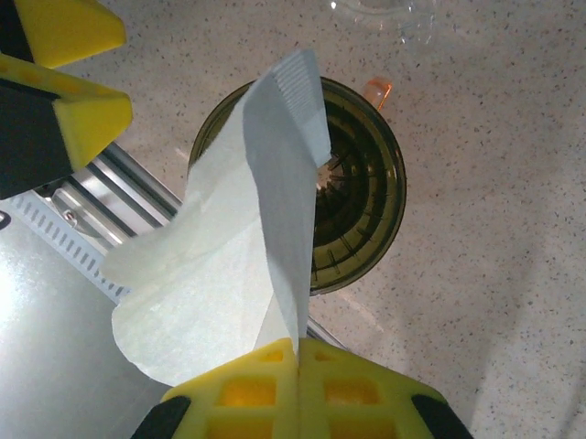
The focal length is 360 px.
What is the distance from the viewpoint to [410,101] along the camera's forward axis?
0.300 metres

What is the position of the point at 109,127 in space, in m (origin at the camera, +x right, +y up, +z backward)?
(-0.086, 0.044, -0.165)

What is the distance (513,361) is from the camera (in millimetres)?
329

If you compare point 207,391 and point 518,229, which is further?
point 518,229

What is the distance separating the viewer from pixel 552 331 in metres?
0.316

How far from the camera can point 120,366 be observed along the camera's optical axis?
17.11 inches

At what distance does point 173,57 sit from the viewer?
33.4 centimetres

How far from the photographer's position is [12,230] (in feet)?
1.380

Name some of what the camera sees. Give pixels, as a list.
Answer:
- filter (238, 247)

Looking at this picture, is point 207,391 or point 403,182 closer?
point 207,391

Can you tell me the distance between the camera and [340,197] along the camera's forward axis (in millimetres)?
183

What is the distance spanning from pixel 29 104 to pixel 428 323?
13.21 inches

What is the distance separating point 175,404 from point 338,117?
139 mm

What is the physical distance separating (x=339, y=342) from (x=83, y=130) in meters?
0.297

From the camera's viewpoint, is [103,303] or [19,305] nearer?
[103,303]

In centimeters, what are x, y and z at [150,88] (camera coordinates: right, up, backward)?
(-13.9, 13.1, -34.5)

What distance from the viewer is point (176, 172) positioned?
35.9 cm

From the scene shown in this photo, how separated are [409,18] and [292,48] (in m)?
0.098
